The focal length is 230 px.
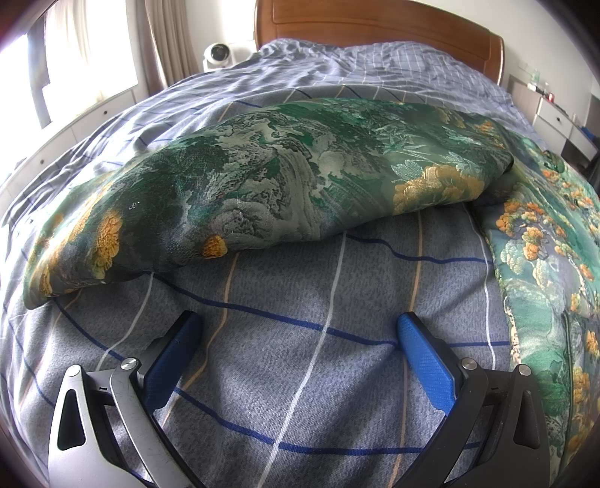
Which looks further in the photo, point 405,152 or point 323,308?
point 405,152

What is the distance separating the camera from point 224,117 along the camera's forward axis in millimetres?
198

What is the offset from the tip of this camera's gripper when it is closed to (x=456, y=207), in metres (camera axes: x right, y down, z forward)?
(0.110, -0.066, 0.006)

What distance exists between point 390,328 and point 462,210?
112mm

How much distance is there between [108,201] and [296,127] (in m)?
0.112

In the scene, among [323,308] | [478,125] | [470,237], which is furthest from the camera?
[478,125]

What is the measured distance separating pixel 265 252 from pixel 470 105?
815 mm

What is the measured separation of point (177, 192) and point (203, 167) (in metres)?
0.018

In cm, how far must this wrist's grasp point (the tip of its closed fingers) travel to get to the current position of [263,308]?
4.2

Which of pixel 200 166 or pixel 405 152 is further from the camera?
pixel 405 152

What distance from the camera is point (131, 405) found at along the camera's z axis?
4.2 centimetres

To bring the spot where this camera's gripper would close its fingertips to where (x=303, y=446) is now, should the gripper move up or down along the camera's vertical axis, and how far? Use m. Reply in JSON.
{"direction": "down", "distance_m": 0.029}

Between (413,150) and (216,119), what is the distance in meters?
0.184

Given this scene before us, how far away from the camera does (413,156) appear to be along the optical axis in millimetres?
121

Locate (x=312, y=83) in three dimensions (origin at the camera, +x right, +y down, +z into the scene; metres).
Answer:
(0.025, -0.345, 0.393)

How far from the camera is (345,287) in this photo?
0.097m

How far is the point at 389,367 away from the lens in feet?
0.241

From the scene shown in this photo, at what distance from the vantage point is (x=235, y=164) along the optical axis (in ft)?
0.330

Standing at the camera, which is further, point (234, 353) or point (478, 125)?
point (478, 125)

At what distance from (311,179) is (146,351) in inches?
3.95

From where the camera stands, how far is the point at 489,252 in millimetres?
110

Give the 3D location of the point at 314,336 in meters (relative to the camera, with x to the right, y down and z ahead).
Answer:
(0.005, 0.033, 0.085)

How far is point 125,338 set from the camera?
0.264ft

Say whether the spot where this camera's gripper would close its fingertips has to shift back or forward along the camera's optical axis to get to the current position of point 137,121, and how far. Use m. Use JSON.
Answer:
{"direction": "forward", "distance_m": 0.143}

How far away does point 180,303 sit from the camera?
94 mm

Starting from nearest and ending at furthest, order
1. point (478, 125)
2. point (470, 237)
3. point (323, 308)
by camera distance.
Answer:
point (323, 308), point (470, 237), point (478, 125)

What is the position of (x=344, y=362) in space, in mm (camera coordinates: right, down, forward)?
(16, 40, 76)
